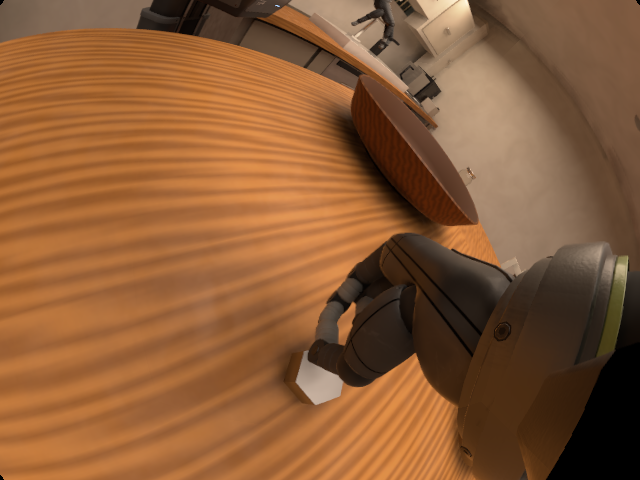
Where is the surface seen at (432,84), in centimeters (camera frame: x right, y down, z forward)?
(146.3, -202.2, 241.1)

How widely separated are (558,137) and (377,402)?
3.659 m

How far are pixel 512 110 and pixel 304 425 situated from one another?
3678 millimetres

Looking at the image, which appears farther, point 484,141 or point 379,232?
point 484,141

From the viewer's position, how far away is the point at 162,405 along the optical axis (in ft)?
0.290

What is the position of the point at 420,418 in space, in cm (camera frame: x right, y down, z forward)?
(11.1, 19.8, 19.7)

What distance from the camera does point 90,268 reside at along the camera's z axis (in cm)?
9.4

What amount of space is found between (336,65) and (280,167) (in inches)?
58.02

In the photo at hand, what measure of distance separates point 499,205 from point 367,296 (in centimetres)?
340.5

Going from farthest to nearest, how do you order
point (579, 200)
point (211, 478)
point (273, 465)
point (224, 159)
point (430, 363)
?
point (579, 200)
point (224, 159)
point (273, 465)
point (211, 478)
point (430, 363)

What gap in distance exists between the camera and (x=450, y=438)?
209mm

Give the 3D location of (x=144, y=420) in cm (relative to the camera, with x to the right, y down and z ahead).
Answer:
(-9.4, 9.7, 7.7)

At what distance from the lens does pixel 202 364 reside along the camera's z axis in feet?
0.379

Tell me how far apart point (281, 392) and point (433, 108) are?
134.99 inches

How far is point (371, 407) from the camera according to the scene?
6.71 inches

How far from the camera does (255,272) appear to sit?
0.554 feet

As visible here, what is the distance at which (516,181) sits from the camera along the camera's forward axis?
230.8 centimetres

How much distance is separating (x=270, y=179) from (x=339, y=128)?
0.234 metres

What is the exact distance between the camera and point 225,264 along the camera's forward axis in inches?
6.16

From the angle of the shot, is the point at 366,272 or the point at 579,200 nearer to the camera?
the point at 366,272

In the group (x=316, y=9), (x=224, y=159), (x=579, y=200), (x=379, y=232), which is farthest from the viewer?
(x=579, y=200)

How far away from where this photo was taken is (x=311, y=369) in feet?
0.463

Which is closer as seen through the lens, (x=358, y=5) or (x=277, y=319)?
(x=277, y=319)
